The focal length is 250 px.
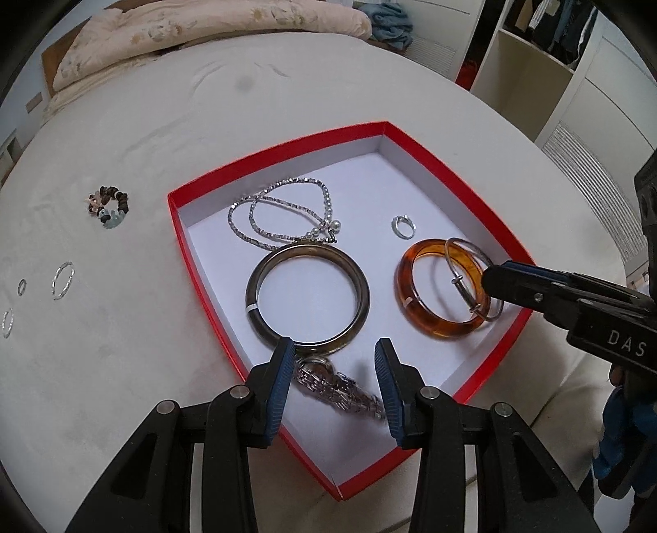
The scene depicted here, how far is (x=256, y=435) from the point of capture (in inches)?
2.45

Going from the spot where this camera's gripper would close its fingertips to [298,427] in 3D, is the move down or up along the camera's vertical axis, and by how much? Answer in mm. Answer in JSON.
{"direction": "down", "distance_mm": 43}

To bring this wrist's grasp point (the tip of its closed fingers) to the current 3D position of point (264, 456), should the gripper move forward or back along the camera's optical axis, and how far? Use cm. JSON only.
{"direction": "back", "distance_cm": 2.1}

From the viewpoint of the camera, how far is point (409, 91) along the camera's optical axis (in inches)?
13.95

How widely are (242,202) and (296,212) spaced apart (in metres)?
0.046

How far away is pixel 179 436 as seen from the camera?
0.183 feet

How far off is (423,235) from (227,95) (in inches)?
13.15

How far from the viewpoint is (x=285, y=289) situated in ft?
0.481

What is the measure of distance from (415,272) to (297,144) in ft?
0.444

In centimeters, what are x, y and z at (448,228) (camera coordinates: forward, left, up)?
(18.9, -9.4, 4.5)

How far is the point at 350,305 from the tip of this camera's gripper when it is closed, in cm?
3.0

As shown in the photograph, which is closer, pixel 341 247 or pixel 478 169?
pixel 341 247

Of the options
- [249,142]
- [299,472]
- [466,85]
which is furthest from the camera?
[466,85]

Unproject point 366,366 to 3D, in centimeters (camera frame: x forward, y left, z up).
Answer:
(13.7, -1.8, -4.8)

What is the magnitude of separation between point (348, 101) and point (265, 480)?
40.6 centimetres

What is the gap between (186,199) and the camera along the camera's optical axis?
155 millimetres

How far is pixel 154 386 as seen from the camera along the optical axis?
0.116 meters

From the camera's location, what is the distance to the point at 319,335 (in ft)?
0.460

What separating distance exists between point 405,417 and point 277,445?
85 mm

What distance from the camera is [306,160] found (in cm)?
19.2

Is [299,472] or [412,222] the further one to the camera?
[412,222]

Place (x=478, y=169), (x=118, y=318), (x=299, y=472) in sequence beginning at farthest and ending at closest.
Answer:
(x=478, y=169) > (x=118, y=318) > (x=299, y=472)

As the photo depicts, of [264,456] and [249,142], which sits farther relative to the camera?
[249,142]

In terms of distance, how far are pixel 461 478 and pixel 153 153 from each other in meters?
0.331

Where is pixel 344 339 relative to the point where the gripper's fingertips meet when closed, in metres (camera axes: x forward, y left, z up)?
(0.006, -0.006, 0.003)

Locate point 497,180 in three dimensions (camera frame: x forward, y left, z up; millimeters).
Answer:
(250, -208, 130)

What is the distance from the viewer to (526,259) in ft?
0.479
